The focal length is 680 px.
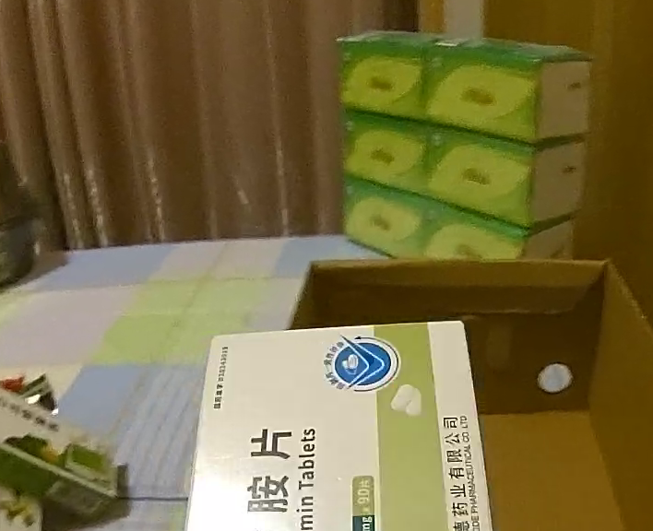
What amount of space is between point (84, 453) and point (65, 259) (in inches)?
18.61

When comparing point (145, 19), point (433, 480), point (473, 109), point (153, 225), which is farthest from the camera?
point (153, 225)

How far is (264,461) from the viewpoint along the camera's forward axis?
145 millimetres

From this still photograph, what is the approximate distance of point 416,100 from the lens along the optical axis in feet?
2.247

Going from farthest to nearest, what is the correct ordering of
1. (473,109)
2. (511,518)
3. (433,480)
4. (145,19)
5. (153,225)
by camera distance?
(153,225) → (145,19) → (473,109) → (511,518) → (433,480)

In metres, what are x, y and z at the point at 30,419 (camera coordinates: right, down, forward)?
(-0.201, 0.097, 0.430)

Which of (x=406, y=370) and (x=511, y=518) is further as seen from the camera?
(x=511, y=518)

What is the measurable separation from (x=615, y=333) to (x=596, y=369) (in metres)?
0.057

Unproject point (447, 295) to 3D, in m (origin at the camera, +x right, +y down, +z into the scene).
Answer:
(0.083, 0.020, 0.473)

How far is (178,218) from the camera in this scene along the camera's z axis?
1739 mm

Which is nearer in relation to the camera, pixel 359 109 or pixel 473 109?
pixel 473 109

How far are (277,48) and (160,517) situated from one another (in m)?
1.313

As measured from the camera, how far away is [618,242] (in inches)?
32.83

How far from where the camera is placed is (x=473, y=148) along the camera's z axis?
2.125 ft

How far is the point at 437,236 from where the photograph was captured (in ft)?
2.345

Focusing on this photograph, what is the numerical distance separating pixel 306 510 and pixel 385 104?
0.627 meters

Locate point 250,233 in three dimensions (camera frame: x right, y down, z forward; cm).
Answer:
(-19.3, -8.4, 177.0)

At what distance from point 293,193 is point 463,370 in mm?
1563

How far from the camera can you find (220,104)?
164.2cm

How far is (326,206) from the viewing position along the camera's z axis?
1.712 metres

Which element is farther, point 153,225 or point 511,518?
point 153,225

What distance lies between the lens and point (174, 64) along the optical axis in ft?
5.257

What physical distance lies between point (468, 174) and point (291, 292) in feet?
0.716
